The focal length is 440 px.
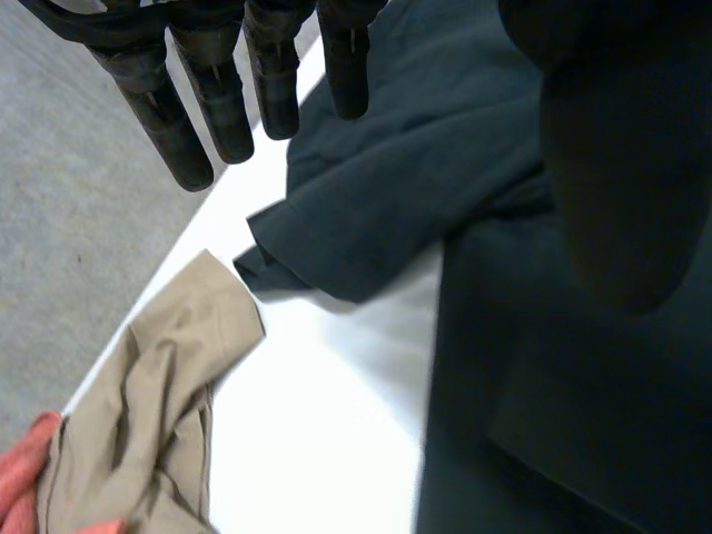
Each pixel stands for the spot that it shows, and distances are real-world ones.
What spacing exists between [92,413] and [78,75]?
0.472 meters

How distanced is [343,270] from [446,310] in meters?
0.080

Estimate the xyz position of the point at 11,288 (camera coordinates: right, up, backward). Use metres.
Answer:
(-0.474, -0.025, -0.593)

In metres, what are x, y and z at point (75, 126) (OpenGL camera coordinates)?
(-0.395, 0.202, -0.606)

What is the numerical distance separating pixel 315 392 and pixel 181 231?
523mm

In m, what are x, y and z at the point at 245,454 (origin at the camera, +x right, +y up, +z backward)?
(-0.075, -0.124, -0.292)

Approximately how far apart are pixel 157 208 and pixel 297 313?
455mm

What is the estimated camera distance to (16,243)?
1.931 feet

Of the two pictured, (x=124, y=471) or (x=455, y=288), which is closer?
(x=455, y=288)

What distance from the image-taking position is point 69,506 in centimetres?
30.8

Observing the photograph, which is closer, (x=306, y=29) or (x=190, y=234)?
(x=190, y=234)

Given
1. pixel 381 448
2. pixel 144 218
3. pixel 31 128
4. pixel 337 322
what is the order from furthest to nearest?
pixel 144 218 → pixel 31 128 → pixel 337 322 → pixel 381 448

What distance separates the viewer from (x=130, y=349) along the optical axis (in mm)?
482

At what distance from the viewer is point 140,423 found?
0.350 meters

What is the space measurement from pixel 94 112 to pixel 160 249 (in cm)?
21.6

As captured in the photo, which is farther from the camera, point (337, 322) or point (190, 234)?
point (190, 234)

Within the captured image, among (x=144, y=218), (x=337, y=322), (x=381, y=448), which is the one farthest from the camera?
(x=144, y=218)

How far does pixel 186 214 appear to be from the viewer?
71.1 cm

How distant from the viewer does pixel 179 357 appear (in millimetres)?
362

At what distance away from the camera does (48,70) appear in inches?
22.80

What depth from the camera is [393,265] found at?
27.9 centimetres

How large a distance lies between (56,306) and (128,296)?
0.095 m

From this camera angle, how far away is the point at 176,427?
34.4 cm
